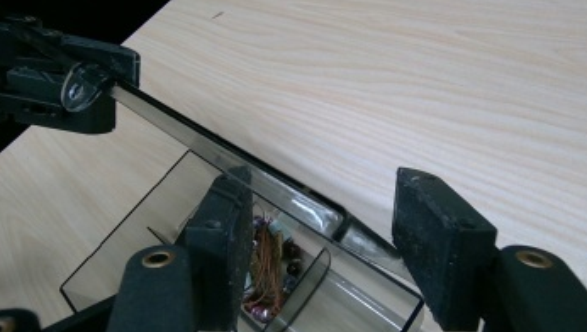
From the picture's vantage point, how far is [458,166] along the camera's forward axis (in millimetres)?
240

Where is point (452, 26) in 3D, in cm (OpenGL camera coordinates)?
(13.4, 11.8, -31.1)

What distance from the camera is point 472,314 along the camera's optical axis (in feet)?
0.243

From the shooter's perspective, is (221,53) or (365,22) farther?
(221,53)

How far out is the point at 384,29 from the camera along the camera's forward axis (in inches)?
13.24

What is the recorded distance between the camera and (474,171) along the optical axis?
0.771ft

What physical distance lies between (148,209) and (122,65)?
0.329ft

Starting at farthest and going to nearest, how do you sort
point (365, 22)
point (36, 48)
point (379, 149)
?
point (365, 22), point (379, 149), point (36, 48)

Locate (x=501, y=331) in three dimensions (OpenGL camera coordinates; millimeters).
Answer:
(38, -30, -66)

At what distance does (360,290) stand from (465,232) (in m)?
0.158

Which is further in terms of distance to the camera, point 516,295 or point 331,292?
point 331,292

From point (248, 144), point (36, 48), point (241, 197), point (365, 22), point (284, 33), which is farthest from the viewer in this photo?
point (284, 33)

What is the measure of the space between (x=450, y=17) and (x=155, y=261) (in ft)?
1.085

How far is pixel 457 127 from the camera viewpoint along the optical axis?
0.841 feet

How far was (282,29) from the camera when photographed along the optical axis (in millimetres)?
384

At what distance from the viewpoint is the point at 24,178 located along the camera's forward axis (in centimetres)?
38.3

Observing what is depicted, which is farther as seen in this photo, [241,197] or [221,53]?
[221,53]

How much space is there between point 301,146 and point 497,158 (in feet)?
0.448

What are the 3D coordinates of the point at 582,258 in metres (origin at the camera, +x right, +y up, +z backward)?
(0.151, -0.048, -0.190)

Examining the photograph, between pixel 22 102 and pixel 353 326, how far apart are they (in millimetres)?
195

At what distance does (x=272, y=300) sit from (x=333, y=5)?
30.3cm

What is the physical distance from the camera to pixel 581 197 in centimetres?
20.7

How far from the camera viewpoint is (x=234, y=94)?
1.151ft
